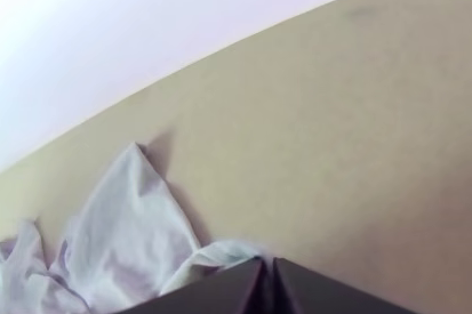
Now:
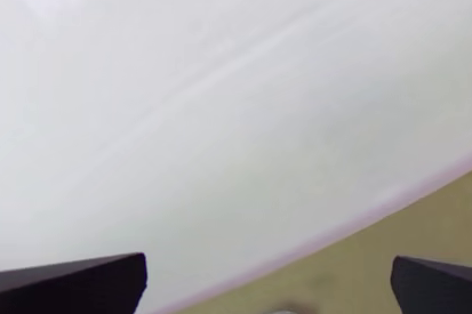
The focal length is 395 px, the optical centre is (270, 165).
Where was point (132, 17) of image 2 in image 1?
out of view
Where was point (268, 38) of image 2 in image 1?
out of view
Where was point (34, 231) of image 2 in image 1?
out of view
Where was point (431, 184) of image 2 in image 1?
out of view
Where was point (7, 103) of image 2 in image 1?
out of view
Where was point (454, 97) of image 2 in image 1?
out of view
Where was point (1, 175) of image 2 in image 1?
out of view
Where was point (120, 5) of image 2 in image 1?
out of view
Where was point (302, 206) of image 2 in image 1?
out of view
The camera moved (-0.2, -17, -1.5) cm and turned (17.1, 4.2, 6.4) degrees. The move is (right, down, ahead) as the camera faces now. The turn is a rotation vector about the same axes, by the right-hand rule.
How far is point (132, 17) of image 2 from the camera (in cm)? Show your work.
Match in image 1: out of view, so can't triangulate
Depth by eye ≈ 28.4 cm
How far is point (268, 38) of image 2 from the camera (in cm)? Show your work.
Match in image 1: out of view, so can't triangulate
Depth by eye ≈ 31.4 cm
